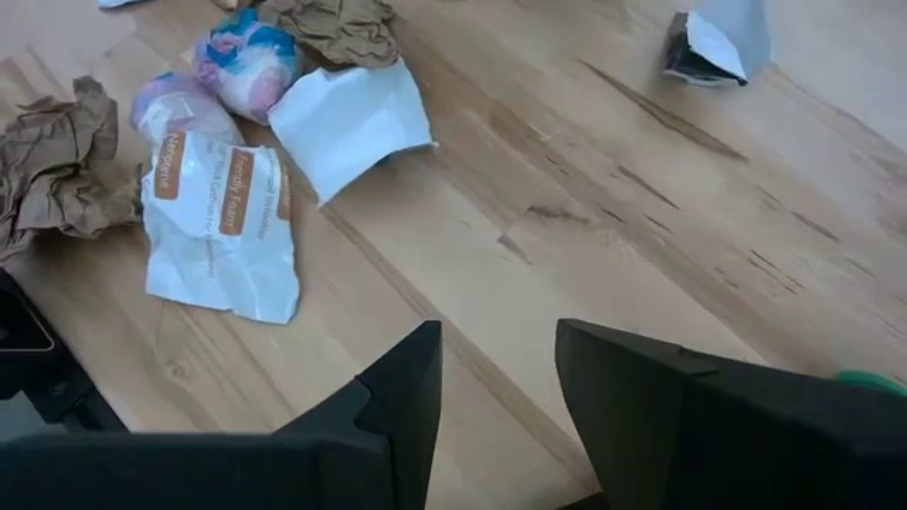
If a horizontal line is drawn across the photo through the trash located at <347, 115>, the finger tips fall below it.
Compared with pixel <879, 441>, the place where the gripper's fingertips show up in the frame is higher.
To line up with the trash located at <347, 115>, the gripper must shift left.
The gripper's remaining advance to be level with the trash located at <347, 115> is 148 millimeters.
